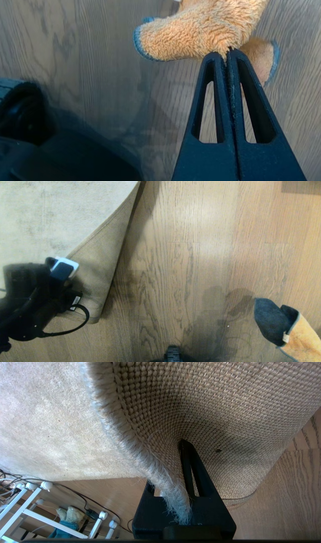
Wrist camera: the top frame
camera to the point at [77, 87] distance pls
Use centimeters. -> 56.7 centimeters
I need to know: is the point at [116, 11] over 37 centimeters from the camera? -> Yes
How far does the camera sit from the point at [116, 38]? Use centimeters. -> 50.1 centimeters
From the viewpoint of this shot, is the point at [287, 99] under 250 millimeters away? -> No
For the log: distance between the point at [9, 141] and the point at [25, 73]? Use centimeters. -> 19.1 centimeters
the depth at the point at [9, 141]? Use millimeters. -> 420 millimeters
